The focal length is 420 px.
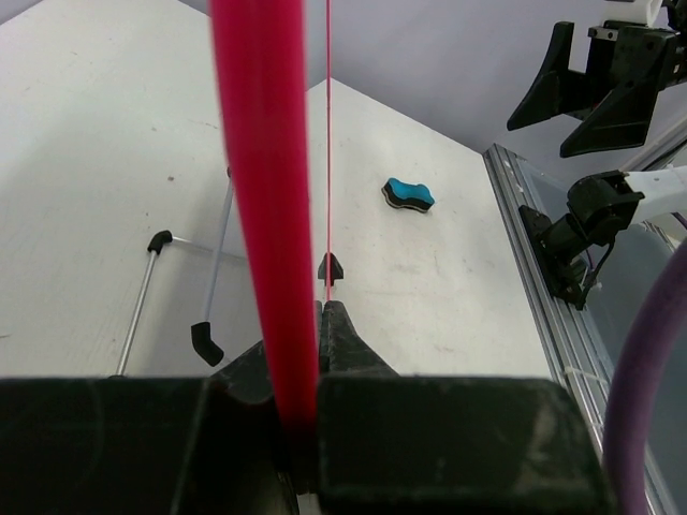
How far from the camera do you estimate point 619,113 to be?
0.421 m

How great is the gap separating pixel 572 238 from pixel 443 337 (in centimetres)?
33.0

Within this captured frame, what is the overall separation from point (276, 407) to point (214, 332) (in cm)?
29.4

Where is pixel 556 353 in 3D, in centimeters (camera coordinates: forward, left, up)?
(54.2, -28.7, -11.9)

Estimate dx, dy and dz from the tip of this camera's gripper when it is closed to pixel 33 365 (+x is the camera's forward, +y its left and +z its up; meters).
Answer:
(0.120, 0.189, -0.050)

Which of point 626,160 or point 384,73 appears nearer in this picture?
point 384,73

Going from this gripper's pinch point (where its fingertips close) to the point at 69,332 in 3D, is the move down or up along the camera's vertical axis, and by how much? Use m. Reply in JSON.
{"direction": "down", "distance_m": 0.032}

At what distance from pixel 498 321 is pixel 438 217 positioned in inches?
6.73

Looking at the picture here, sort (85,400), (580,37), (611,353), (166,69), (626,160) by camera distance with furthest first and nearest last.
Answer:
(626,160), (580,37), (611,353), (166,69), (85,400)

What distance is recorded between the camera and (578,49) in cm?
73.0

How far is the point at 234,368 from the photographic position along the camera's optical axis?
3.40 inches

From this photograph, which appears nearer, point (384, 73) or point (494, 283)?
point (494, 283)

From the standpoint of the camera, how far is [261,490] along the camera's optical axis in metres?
0.064

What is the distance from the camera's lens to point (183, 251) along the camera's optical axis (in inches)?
14.69

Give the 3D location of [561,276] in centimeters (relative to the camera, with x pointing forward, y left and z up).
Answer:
(65.2, -35.3, -2.3)

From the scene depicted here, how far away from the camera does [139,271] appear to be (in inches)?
13.48

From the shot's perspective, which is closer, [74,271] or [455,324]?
[74,271]

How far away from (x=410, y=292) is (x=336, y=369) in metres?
0.405

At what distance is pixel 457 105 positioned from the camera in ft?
2.679

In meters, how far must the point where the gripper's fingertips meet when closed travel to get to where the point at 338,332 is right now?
0.041

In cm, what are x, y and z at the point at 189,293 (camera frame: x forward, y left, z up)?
(35.1, 12.2, -2.7)

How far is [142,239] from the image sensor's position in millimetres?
363

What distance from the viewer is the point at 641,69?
40.4 centimetres

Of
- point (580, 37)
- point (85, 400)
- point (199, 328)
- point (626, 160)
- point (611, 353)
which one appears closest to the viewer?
point (85, 400)

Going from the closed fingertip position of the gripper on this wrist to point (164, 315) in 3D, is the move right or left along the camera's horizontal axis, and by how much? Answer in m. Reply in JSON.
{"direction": "left", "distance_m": 0.128}

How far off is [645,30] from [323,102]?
409mm

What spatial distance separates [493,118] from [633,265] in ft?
1.355
